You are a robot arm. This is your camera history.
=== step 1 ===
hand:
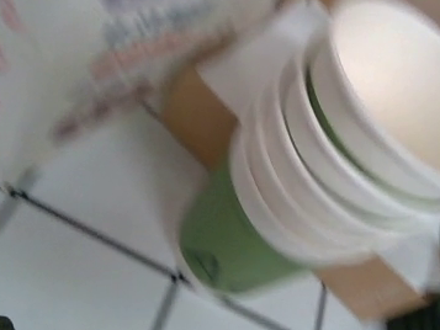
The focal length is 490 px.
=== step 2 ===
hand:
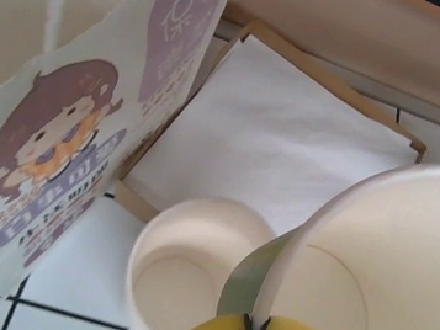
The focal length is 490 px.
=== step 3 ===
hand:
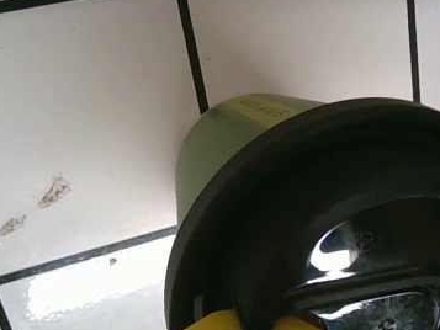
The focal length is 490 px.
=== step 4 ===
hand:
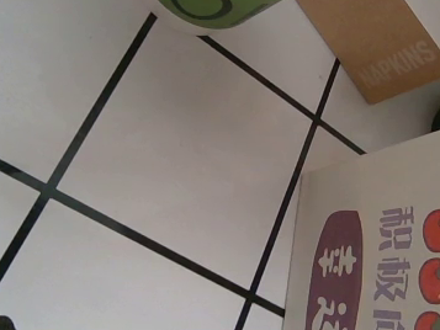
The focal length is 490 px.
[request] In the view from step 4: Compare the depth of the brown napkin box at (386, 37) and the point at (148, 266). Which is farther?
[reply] the brown napkin box at (386, 37)
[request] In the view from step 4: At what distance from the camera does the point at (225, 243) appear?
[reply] 22.1 centimetres
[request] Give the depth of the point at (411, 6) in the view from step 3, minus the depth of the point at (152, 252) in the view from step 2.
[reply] -6.1 centimetres
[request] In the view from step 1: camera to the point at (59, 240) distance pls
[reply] 26.6 centimetres
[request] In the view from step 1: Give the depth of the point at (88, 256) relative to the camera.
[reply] 26.9 centimetres
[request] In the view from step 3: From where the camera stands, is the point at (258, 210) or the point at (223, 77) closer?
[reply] the point at (258, 210)
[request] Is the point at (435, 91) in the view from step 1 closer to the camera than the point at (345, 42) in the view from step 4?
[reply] yes
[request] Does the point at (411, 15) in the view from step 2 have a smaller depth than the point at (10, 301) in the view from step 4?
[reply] no
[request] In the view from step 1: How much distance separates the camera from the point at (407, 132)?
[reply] 19.9 centimetres
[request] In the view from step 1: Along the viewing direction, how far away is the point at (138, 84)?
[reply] 27.9 centimetres
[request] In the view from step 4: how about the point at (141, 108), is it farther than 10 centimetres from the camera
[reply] yes
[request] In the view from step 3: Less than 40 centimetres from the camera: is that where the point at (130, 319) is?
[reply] yes
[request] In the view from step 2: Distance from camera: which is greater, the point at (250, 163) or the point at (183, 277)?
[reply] the point at (250, 163)
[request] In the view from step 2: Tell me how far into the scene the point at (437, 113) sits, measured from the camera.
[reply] 55.0 centimetres
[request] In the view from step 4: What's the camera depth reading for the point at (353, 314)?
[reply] 18.7 centimetres
